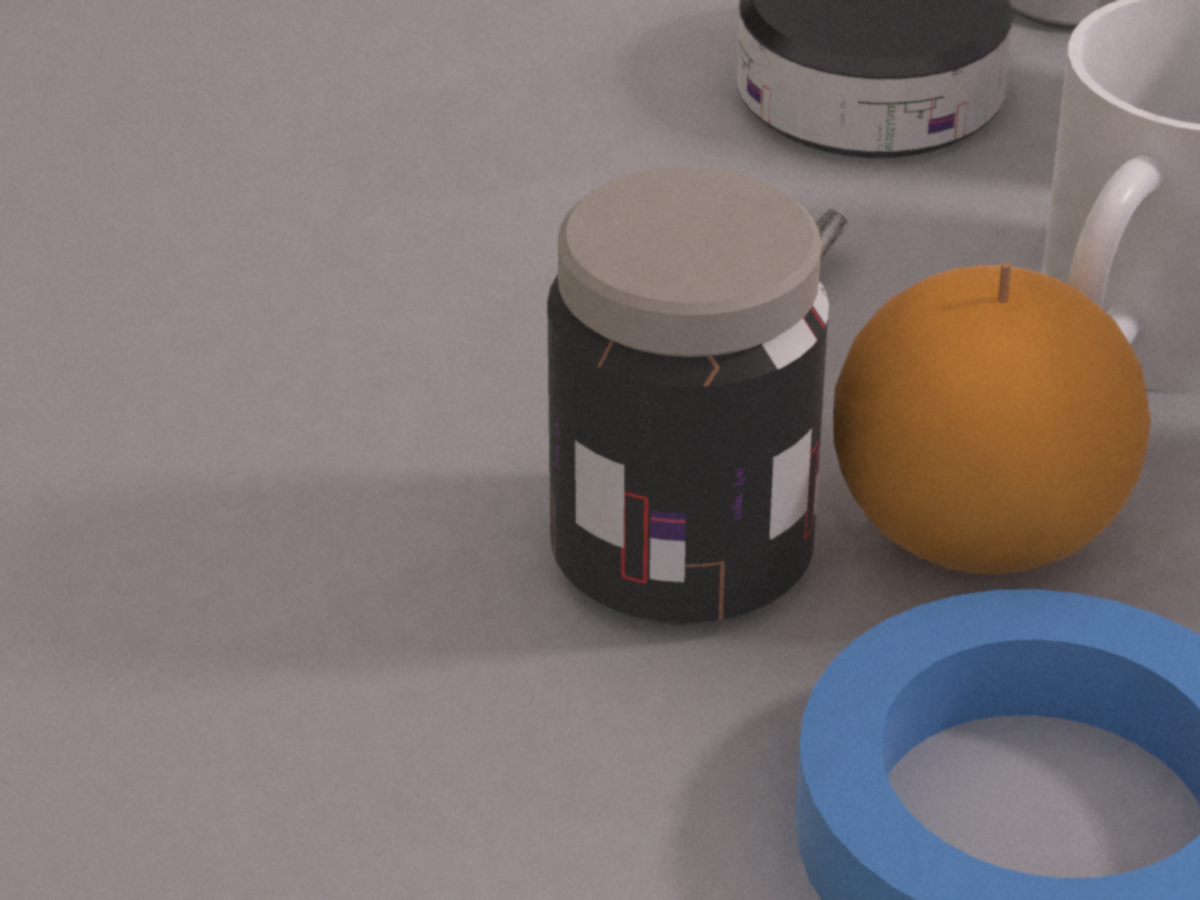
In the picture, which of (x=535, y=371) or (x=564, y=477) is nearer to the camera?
(x=564, y=477)

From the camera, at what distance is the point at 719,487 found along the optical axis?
66.5cm

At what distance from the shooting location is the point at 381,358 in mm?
787

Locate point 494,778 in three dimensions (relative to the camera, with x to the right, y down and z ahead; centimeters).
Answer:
(-2.4, 7.6, 65.6)

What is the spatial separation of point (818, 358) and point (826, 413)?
10.2 centimetres

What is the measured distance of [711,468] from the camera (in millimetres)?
661

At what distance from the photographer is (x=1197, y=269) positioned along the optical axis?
75.0cm

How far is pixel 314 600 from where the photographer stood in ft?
2.316

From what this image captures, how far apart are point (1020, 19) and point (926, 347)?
294mm

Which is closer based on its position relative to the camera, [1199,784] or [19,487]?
[1199,784]

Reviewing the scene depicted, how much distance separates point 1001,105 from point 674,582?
0.889 feet

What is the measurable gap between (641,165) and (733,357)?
0.753 feet

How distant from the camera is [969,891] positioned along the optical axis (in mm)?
595

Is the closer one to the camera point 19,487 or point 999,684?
point 999,684

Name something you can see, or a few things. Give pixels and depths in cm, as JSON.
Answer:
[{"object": "can", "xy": [874, 71], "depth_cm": 84.9}, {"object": "jar", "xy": [685, 394], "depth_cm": 64.8}]

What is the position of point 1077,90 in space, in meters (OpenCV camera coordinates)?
(0.126, -0.095, 0.749)

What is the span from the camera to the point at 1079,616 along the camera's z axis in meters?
0.665

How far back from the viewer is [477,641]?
0.694 meters
